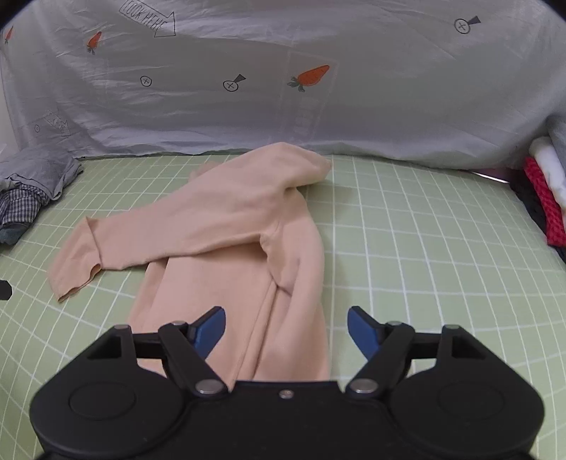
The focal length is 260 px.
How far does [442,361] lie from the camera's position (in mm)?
62

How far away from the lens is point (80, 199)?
0.387 m

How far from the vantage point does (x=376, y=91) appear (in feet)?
1.184

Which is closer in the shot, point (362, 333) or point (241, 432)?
point (241, 432)

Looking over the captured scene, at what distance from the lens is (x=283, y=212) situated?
0.299m

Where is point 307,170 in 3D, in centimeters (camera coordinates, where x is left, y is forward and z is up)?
(-2.3, 31.4, 9.2)

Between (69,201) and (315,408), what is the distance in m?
0.574

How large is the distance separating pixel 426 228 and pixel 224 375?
304 mm

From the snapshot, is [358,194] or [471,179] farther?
[471,179]

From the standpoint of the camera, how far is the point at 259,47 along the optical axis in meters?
0.322

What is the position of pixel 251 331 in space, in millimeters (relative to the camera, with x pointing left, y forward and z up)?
(33, 219, -74)

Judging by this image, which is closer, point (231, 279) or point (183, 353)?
point (183, 353)

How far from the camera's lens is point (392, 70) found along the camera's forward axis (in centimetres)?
32.3

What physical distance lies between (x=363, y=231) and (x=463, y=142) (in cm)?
29.9

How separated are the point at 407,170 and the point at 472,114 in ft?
0.574

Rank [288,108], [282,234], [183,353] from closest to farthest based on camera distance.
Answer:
[183,353], [282,234], [288,108]

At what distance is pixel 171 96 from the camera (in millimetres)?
424

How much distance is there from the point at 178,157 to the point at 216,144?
81mm

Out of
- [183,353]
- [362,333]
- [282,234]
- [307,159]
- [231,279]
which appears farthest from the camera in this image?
[307,159]

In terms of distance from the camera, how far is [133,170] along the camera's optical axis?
451 mm

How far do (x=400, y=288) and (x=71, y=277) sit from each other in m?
0.400

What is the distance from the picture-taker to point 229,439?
0.129 feet

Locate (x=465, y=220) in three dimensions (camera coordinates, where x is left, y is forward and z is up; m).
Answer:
(-0.272, 0.342, 0.038)
